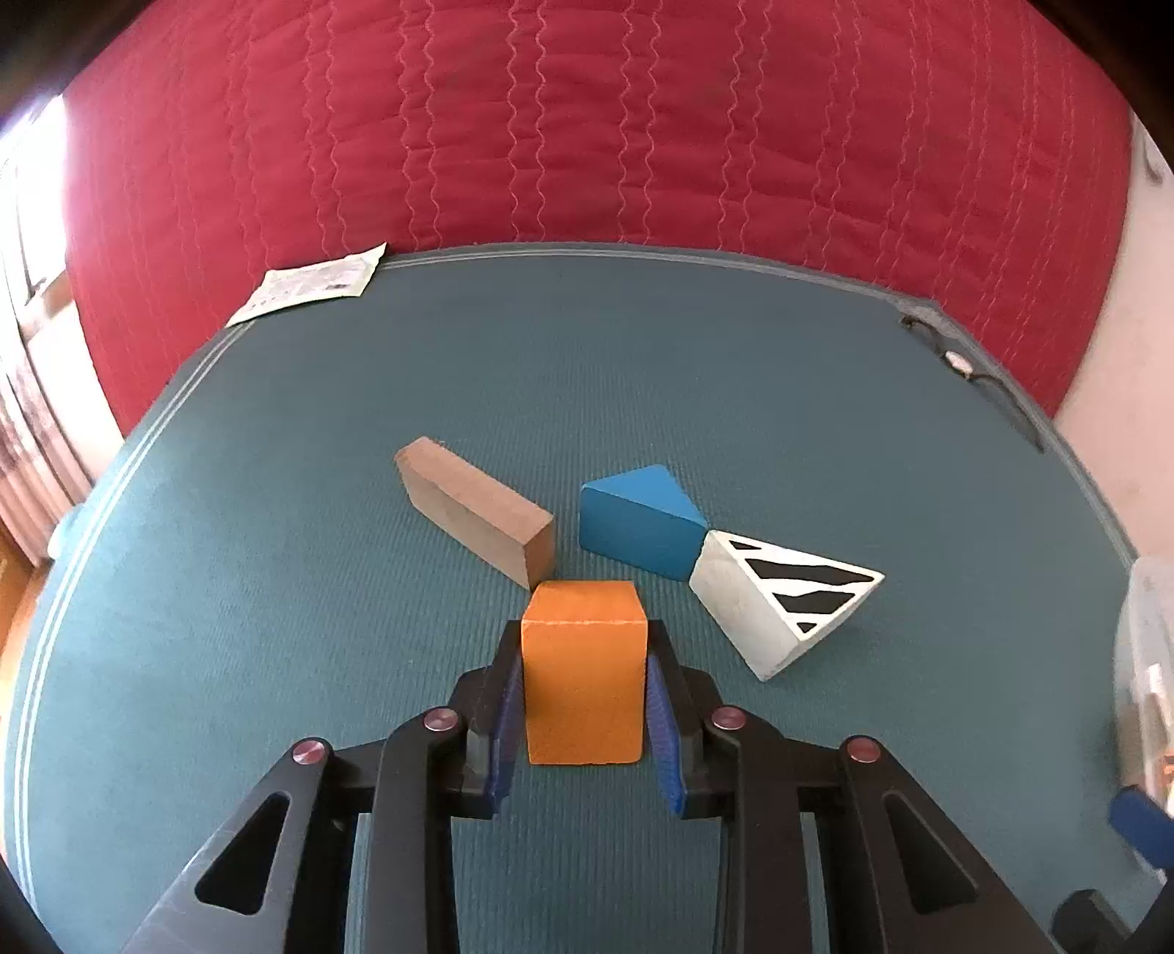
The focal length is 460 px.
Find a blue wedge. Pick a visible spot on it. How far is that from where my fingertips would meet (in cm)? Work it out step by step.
Where the fingertips would meet: at (588, 634), depth: about 13.1 cm
Blue wedge: at (639, 522), depth: about 13.4 cm
Forward = object depth - fingertip depth = 13.4 - 13.1 = 0.3 cm
Right of the fingertips: about 1.5 cm
Down from the fingertips: about -3.3 cm
Total distance = sqrt(forward^2 + right^2 + down^2) = sqrt(0.3^2 + 1.5^2 + (-3.3)^2) = 3.6 cm
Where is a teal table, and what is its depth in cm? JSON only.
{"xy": [294, 588], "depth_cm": 13.7}
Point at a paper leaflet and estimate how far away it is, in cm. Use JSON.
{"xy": [312, 283], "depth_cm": 31.0}
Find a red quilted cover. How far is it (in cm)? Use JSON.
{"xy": [588, 133], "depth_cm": 29.8}
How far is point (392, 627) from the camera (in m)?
0.131
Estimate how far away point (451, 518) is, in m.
0.143
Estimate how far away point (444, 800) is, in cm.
6.3
